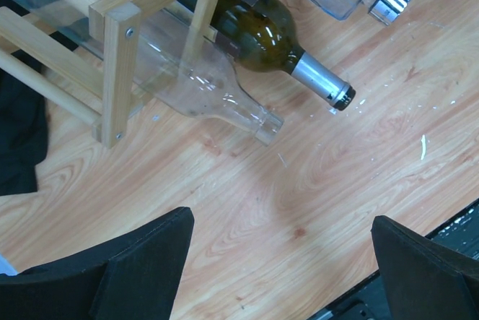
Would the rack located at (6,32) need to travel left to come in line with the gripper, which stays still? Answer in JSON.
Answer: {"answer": false}
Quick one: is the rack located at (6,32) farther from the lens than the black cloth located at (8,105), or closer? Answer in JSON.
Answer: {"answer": "closer"}
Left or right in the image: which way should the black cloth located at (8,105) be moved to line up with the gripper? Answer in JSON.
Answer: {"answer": "right"}
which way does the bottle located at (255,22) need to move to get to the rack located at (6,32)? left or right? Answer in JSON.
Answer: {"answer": "left"}
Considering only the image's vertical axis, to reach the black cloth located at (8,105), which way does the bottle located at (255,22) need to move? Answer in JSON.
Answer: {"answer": "down"}
